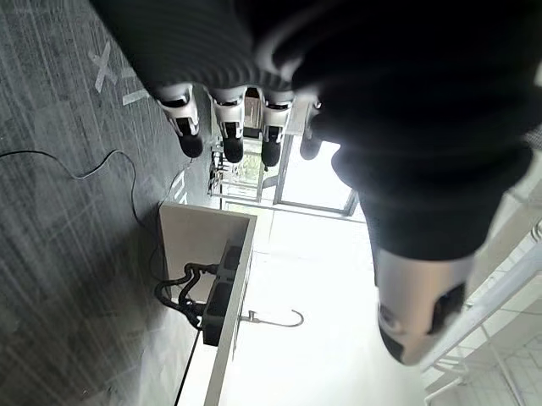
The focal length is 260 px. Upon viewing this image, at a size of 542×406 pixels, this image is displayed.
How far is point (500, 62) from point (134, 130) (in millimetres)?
1471

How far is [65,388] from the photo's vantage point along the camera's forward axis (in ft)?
3.531

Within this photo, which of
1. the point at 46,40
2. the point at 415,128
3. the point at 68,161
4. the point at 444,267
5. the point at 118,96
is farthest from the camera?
the point at 118,96

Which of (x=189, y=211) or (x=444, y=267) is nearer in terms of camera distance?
(x=444, y=267)

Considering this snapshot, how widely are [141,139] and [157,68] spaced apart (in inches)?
57.04

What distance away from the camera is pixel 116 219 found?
1.254 meters

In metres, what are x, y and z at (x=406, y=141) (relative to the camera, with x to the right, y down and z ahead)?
(0.040, -0.024, 0.079)

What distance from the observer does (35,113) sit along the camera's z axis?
757mm

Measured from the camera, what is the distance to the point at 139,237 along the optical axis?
4.901ft

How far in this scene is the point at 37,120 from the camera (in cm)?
76.9

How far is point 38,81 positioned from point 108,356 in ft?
4.388

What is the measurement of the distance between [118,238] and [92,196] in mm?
299

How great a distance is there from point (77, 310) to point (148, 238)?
599 mm

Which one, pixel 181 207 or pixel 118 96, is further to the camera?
pixel 181 207

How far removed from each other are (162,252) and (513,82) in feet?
6.624

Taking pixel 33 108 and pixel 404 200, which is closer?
pixel 404 200

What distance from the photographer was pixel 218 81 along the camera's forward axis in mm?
105

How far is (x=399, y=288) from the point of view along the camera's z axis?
129 millimetres

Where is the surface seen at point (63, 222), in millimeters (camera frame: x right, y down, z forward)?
(-784, 16, 942)

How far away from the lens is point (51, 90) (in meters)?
0.793

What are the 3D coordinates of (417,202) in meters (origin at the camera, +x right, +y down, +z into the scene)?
(0.049, -0.006, 0.089)

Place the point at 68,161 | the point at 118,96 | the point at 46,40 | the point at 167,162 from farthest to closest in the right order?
the point at 167,162 > the point at 118,96 > the point at 68,161 > the point at 46,40

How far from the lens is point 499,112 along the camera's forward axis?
0.238 ft
